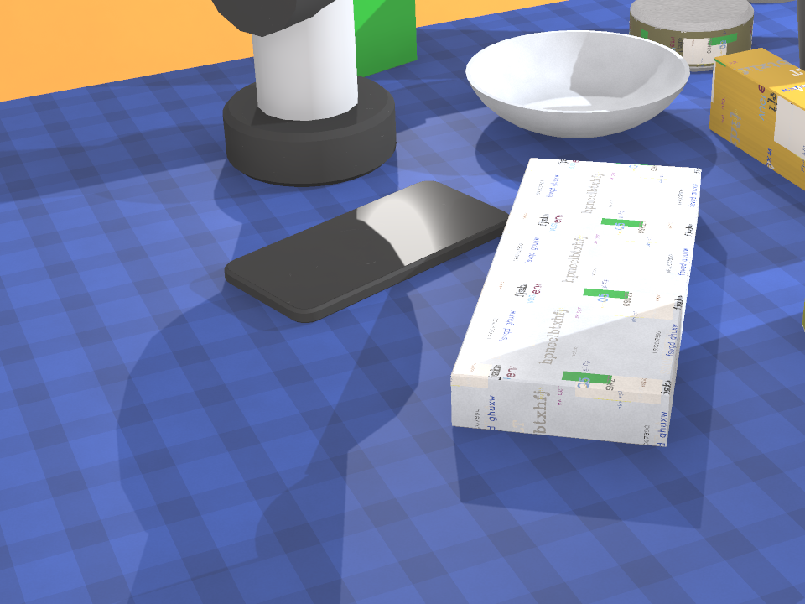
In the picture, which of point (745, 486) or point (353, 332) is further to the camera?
point (353, 332)

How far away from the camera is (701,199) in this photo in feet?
2.962

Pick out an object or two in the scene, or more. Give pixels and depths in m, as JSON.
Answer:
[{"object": "box", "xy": [583, 305], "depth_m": 0.745}, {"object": "can", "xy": [695, 28], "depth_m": 1.054}]

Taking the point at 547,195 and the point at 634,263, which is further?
the point at 547,195

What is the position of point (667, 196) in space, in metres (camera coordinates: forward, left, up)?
(0.843, -0.143, 0.057)

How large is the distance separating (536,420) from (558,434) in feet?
0.038

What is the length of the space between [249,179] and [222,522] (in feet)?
1.099

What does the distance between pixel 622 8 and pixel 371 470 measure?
0.610 metres

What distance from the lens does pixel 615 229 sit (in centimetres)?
81.2

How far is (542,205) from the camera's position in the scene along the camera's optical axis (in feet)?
2.755

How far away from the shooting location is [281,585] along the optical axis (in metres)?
0.620

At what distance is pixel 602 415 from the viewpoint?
690mm

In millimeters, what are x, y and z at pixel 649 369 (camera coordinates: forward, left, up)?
(695, -110, -30)

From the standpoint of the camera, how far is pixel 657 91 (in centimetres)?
100.9

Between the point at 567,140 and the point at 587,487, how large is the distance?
36.1 centimetres

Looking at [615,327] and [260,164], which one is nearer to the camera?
[615,327]

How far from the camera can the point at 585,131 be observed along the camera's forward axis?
951 millimetres

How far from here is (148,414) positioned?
72.9 cm
